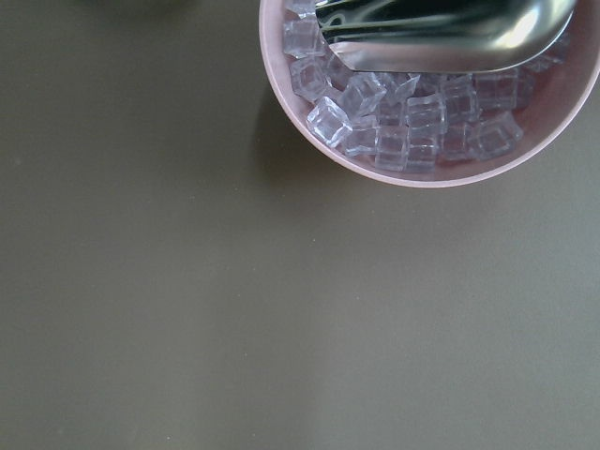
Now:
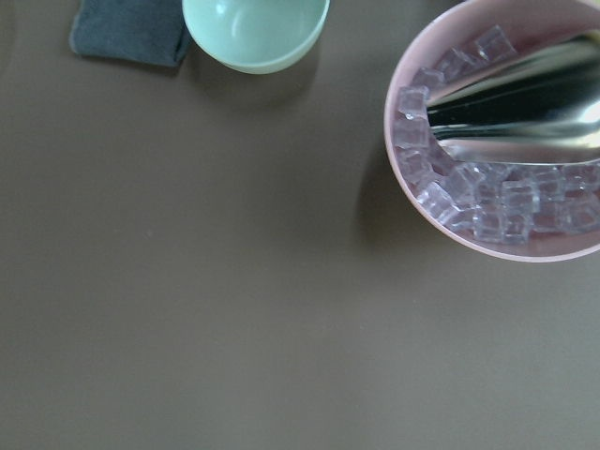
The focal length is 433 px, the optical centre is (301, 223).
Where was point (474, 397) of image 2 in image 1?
[377, 345]
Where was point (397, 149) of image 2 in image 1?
[289, 58]
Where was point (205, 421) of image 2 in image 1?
[83, 373]
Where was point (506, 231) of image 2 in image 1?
[410, 156]
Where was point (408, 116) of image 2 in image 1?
[301, 16]
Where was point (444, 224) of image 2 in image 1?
[336, 149]
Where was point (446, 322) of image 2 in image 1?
[350, 263]
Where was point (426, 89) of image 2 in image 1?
out of view
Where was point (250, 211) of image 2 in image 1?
[133, 137]
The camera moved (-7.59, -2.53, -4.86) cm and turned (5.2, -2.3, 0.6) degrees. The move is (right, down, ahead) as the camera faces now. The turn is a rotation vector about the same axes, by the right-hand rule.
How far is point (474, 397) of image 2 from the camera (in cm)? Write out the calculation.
Same point in image 1: (377, 345)
Lens distortion: small
Corrected for the turn = (377, 345) rotated by (-5.2, 2.3, -0.6) degrees = (399, 389)
Shift in x = 399 − 474 = -75 px
Pixels from centre = 399 − 301 = 98 px
Depth = (focal length × move right − pixels from centre × move ahead) ÷ shift = (433 × (-7.59) − 98 × (-4.86)) ÷ (-75) = (-3286.47 − (-476.28)) ÷ (-75) = -2810.19 ÷ (-75) = 37.5 cm
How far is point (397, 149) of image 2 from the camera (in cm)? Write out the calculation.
Same point in image 1: (289, 58)
Lens distortion: small
Corrected for the turn = (289, 58) rotated by (-5.2, 2.3, -0.6) degrees = (305, 102)
Shift in x = 305 − 397 = -92 px
Pixels from centre = 305 − 301 = 4 px
Depth = (focal length × move right − pixels from centre × move ahead) ÷ shift = (433 × (-7.59) − 4 × (-4.86)) ÷ (-92) = (-3286.47 − (-19.44)) ÷ (-92) = -3267.03 ÷ (-92) = 35.5 cm
